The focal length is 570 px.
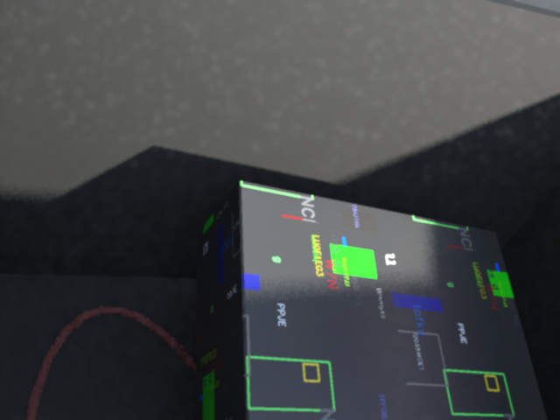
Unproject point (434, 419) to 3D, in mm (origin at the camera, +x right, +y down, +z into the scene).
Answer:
(66, 89, 244)

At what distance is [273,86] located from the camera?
27.9cm

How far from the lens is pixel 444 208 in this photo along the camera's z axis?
378mm

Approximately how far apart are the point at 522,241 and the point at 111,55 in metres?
0.306

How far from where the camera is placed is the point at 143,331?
1.116 feet

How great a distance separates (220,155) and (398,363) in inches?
5.45

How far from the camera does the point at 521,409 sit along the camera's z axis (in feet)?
0.881

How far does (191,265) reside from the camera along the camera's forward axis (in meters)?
0.368

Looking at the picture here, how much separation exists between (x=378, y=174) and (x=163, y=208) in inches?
5.00

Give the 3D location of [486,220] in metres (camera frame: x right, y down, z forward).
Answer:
(0.142, 0.007, 0.397)

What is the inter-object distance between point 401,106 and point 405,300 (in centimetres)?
10.4

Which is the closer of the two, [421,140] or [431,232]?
[431,232]

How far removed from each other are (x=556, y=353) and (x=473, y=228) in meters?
0.127

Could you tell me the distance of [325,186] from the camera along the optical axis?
339 mm

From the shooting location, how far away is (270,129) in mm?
299

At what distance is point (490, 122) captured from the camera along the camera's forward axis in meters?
0.327

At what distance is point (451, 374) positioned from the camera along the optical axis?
26.0 centimetres

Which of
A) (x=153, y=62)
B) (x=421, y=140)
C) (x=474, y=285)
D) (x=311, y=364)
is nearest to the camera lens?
(x=311, y=364)

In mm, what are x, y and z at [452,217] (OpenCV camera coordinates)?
(116, 5, 387)

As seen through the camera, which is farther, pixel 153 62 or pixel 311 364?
pixel 153 62

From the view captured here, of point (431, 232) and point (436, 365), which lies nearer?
point (436, 365)

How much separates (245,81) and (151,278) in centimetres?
15.6

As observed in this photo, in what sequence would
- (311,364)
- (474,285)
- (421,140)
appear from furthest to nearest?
(421,140)
(474,285)
(311,364)
